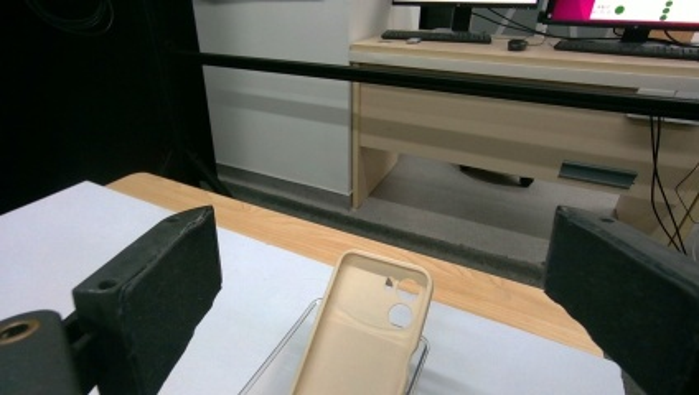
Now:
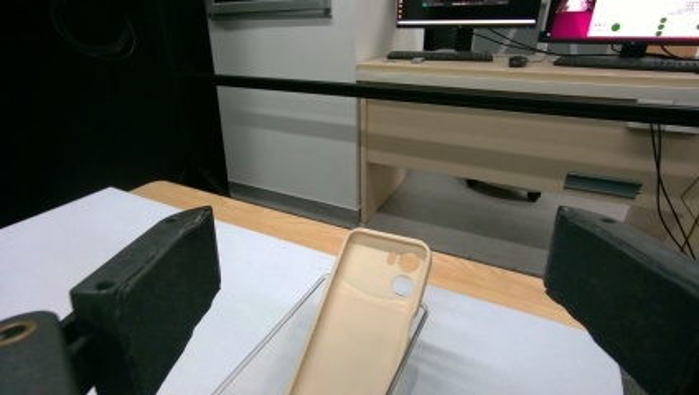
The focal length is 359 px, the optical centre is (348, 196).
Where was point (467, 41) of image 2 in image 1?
[465, 21]
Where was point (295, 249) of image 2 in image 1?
[285, 255]
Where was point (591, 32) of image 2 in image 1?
[593, 14]
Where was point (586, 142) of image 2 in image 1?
[583, 131]
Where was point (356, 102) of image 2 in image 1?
[349, 85]
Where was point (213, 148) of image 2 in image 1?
[200, 131]
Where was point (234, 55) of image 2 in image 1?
[221, 31]
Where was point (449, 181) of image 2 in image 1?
[442, 166]
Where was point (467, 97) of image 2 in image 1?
[465, 84]
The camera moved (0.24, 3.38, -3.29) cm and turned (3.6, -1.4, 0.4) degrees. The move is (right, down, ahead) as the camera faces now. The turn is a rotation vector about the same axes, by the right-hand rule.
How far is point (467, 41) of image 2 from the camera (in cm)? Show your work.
In image 1: (465, 21)
Lens distortion: small
Corrected for the turn = (465, 21) rotated by (-3.6, 1.4, -0.4) degrees = (470, 46)
Shift in y = 46 - 41 = 5 px, too small to triangulate
Depth by eye ≈ 165.3 cm
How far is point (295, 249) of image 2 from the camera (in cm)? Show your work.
In image 1: (285, 255)
Lens distortion: small
Corrected for the turn = (285, 255) rotated by (-3.6, 1.4, -0.4) degrees = (294, 279)
Shift in y = 279 - 249 = 30 px
Pixels from centre = 279 - 196 = 83 px
Depth = (focal length * move down - pixels from centre * move ahead) / shift = (359 * 3.38 - 83 * (-3.29)) / 30 = (1213.42 - (-273.07)) / 30 = 1486.49 / 30 = 49.5 cm
